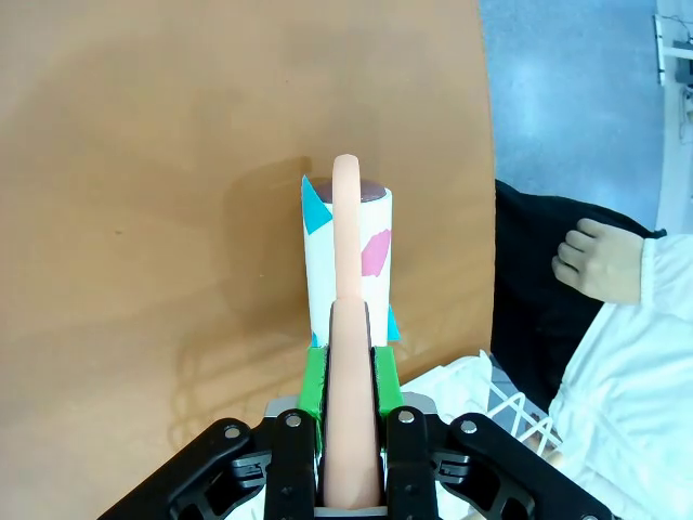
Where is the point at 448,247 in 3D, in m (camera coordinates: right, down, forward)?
(0.076, -0.013, 0.282)

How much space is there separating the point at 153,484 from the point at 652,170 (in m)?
2.625

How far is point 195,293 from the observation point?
208 millimetres

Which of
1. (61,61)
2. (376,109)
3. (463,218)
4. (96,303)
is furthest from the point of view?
(463,218)

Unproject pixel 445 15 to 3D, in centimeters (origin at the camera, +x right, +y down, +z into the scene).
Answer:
(6.4, -16.2, 21.3)

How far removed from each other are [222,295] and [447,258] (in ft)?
0.536

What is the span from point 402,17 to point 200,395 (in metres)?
0.266

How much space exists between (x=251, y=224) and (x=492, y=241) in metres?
0.193

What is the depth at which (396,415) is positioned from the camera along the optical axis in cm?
9.9

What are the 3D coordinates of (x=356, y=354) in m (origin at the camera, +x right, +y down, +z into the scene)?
(0.004, 0.029, 0.126)

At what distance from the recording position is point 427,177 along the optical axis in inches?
9.91

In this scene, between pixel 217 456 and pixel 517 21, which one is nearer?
pixel 217 456

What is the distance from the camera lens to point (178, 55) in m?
0.160

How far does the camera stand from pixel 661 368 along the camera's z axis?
0.377 metres

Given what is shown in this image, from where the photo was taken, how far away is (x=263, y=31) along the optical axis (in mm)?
174

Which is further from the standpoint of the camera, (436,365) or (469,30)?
(436,365)

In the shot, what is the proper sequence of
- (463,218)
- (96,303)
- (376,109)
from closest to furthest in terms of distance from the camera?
(96,303), (376,109), (463,218)

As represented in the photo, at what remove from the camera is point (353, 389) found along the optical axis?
114mm

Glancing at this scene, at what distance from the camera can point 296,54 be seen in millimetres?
186

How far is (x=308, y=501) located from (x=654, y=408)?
1.765 feet

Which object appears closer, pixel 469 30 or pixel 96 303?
pixel 96 303

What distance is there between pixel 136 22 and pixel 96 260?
12.2 centimetres

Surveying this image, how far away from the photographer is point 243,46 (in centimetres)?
17.2
